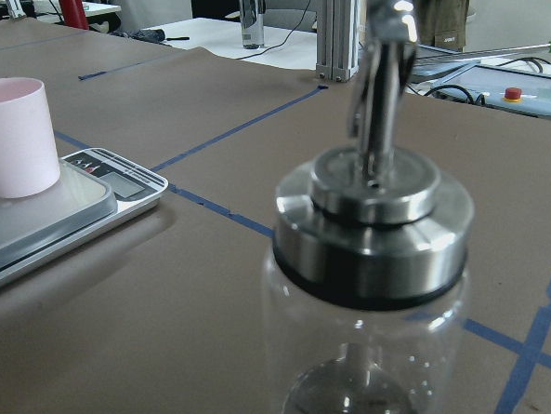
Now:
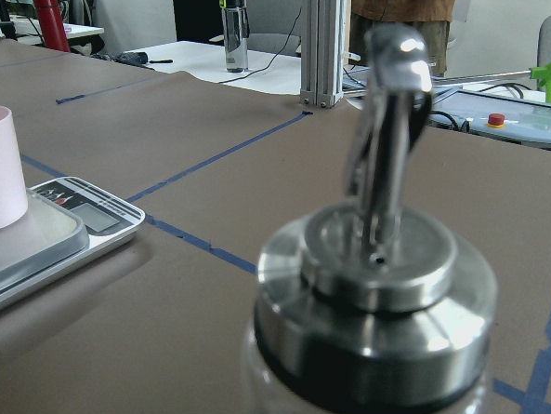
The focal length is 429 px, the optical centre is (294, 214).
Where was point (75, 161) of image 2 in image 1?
[100, 134]
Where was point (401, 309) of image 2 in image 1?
[393, 221]
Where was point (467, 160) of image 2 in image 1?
[480, 132]
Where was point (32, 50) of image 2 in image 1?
[54, 28]
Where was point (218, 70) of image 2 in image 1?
[235, 46]
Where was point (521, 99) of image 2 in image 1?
[540, 73]
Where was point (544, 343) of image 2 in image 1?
[545, 301]
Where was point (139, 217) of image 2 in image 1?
[163, 184]
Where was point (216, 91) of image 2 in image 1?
[233, 67]
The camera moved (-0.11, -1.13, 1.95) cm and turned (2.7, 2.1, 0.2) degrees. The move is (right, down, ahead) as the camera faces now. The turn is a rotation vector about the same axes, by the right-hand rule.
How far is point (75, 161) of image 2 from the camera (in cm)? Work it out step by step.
Same point in image 1: (100, 134)
Lens distortion: small
Corrected for the turn = (100, 134) rotated by (-2.7, -2.1, -0.2) degrees = (82, 154)
Shift in x = 82 - 75 = 7 px, too small to triangulate
Depth by eye ≈ 54.6 cm
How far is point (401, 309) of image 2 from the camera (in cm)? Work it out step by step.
Same point in image 1: (393, 221)
Lens distortion: small
Corrected for the turn = (393, 221) rotated by (-2.7, -2.1, -0.2) degrees = (377, 241)
Shift in y = 241 - 309 = -68 px
Pixels from centre = 241 - 214 = 27 px
Depth = (focal length * move down - pixels from centre * move ahead) / shift = (429 * (-1.13) - 27 * 1.95) / (-68) = (-484.77 - 52.65) / (-68) = -537.42 / (-68) = 7.9 cm
